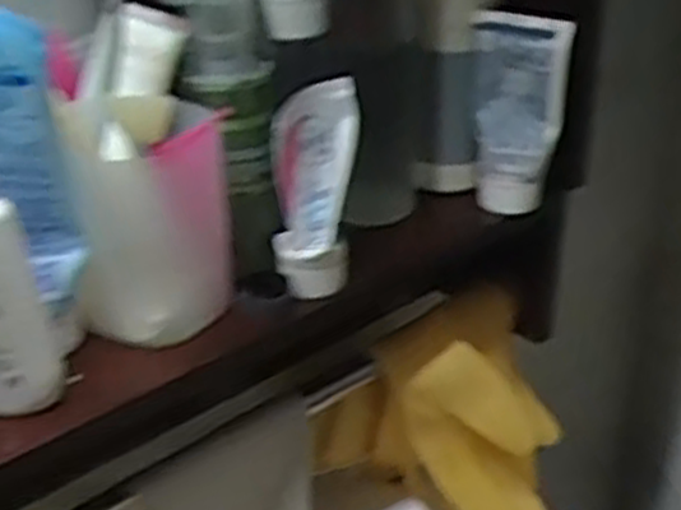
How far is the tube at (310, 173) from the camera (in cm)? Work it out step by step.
Edges: (316, 82), (316, 299)
Real size ~ 10.5 cm
Apparent size = 299 - 82 = 217 px
Focal length ~ 1000 px
Depth = focal length * real size / apparent size = 1000 * 10.5 / 217 = 48.4 cm
